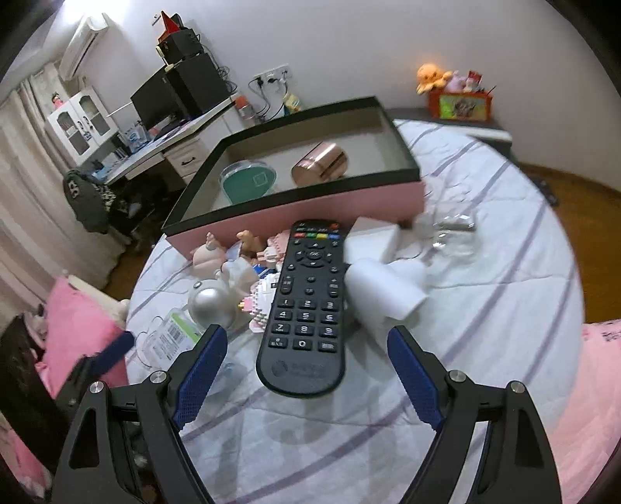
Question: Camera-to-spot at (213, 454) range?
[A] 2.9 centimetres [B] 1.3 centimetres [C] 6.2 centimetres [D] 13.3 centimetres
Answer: D

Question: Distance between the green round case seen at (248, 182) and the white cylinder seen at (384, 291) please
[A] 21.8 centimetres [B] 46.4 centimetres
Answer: A

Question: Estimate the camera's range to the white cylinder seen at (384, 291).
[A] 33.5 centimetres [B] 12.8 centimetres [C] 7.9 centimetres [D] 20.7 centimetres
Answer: B

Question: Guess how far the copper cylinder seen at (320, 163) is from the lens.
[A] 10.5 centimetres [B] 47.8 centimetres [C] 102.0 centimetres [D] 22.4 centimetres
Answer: D

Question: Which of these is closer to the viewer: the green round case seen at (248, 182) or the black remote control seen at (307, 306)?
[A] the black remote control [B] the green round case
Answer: A

